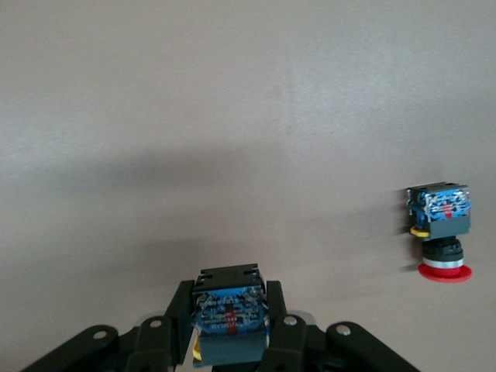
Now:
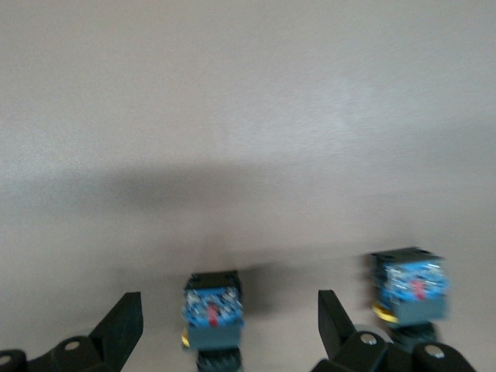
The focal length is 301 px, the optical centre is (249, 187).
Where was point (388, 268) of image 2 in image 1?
[422, 196]
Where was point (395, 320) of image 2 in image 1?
[427, 235]
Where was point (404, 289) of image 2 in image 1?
[435, 211]
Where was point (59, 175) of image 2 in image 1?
[157, 131]
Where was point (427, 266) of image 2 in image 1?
[454, 192]
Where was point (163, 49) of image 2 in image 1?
[241, 24]
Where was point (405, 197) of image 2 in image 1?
[435, 141]
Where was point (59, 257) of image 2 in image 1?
[158, 198]
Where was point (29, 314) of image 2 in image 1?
[136, 243]
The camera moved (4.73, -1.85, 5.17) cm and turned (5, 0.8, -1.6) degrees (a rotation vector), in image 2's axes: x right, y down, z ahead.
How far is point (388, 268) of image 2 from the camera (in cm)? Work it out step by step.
Same point in image 1: (422, 196)
Lens distortion: small
With the camera's turn undone = (422, 196) rotated by (-5, -0.8, 1.6) degrees = (417, 227)
Shift in y = 227 - 268 = -41 px
Pixels from centre = 227 - 187 = 40 px
Depth = (focal length * move down - pixels from centre * move ahead) / shift = (301 * (-1.85) - 40 * 5.17) / (-41) = (-556.85 - 206.8) / (-41) = -763.65 / (-41) = 18.6 cm
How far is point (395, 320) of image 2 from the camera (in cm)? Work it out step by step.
Same point in image 1: (427, 235)
Lens distortion: small
With the camera's turn undone = (427, 235) rotated by (-5, -0.8, 1.6) degrees = (423, 267)
Shift in y = 267 - 320 = -53 px
Pixels from centre = 267 - 187 = 80 px
Depth = (focal length * move down - pixels from centre * move ahead) / shift = (301 * (-1.85) - 80 * 5.17) / (-53) = (-556.85 - 413.6) / (-53) = -970.45 / (-53) = 18.3 cm
